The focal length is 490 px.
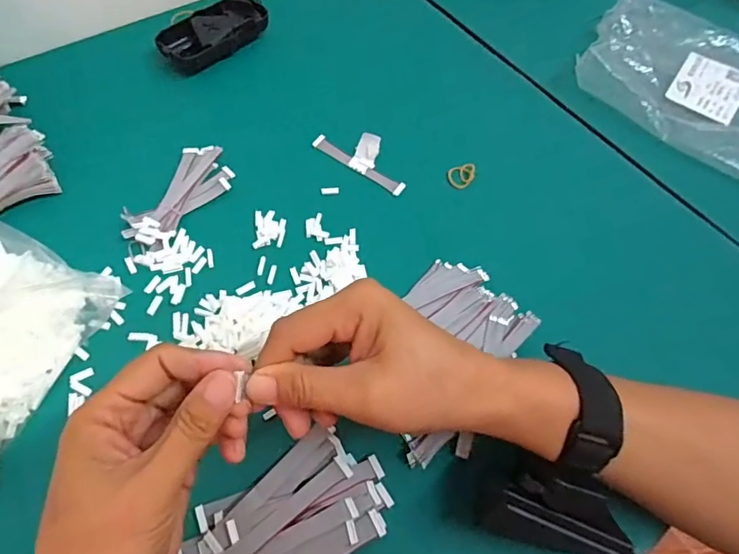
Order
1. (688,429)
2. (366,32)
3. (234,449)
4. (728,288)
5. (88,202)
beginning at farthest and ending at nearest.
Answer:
(366,32) → (728,288) → (88,202) → (688,429) → (234,449)

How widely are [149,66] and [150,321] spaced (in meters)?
0.294

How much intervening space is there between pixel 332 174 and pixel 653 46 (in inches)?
14.19

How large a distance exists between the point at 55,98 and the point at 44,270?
7.85 inches

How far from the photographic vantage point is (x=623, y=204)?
475 millimetres

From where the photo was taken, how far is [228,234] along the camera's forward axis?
368 mm

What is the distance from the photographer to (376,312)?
0.233 meters

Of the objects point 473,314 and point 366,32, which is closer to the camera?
point 473,314

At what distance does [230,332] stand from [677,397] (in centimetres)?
26.2

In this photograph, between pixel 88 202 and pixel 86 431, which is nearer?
pixel 86 431

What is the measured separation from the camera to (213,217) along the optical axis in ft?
1.224

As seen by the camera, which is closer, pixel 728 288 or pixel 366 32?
pixel 728 288

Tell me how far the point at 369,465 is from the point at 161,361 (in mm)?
138

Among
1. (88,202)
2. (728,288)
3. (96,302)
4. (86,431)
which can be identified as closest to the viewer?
(86,431)

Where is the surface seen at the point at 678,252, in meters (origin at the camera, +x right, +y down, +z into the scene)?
(0.275, -0.025, 0.458)

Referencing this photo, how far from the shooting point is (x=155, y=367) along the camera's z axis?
0.231m

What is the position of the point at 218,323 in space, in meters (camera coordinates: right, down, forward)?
(-0.103, 0.030, 0.331)

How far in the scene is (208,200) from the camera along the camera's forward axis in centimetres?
37.7

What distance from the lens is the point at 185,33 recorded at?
0.440m

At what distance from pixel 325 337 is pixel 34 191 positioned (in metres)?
0.281

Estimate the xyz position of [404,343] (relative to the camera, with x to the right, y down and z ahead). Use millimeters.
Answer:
(15, 29, 232)

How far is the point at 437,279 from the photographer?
14.26 inches

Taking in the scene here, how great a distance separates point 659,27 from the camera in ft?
1.627
